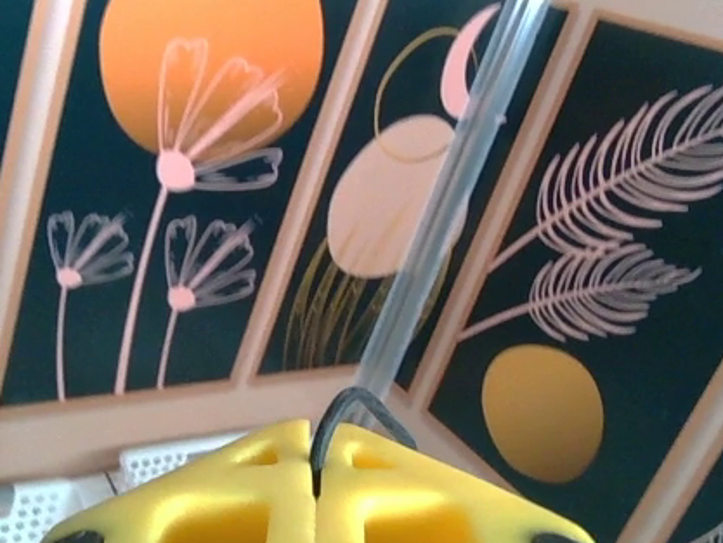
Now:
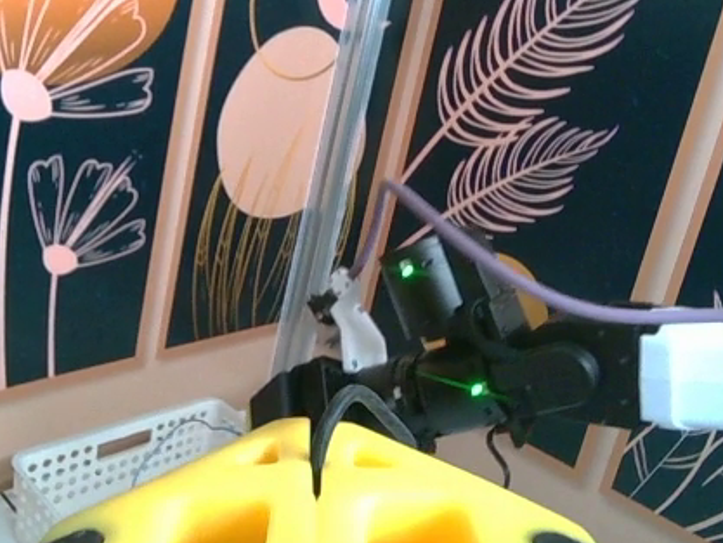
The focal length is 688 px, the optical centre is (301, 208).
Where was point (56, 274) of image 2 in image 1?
[176, 310]
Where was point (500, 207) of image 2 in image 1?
[577, 314]
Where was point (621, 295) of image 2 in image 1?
[674, 425]
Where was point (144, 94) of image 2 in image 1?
[272, 171]
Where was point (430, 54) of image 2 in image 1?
[538, 158]
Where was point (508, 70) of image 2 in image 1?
[608, 191]
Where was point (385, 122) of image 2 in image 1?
[486, 208]
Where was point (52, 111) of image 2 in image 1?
[194, 183]
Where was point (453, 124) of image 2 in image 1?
[547, 227]
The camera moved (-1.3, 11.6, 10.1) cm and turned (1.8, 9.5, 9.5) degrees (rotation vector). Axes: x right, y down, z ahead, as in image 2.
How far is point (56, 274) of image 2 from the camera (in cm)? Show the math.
Match in image 1: (176, 310)
Lens distortion: small
With the camera's turn undone = (176, 310) rotated by (-1.8, -9.5, -9.5) degrees = (75, 367)
Parallax in y = 367 - 274 = 93 px
Pixels from centre = 367 - 208 = 159 px
Depth = (focal length * move down - pixels from centre * move ahead) / parallax = (688 * 11.6 - 159 * 10.1) / 93 = (7980.8 - 1605.9) / 93 = 6374.9 / 93 = 68.5 cm
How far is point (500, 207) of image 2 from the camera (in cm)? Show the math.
Match in image 1: (577, 314)
Lens distortion: small
With the camera's turn undone = (577, 314) rotated by (-1.8, -9.5, -9.5) degrees = (468, 294)
Parallax in y = 294 - 207 = 87 px
Pixels from centre = 294 - 208 = 86 px
Depth = (focal length * move down - pixels from centre * move ahead) / parallax = (688 * 11.6 - 86 * 10.1) / 87 = (7980.8 - 868.6) / 87 = 7112.2 / 87 = 81.7 cm
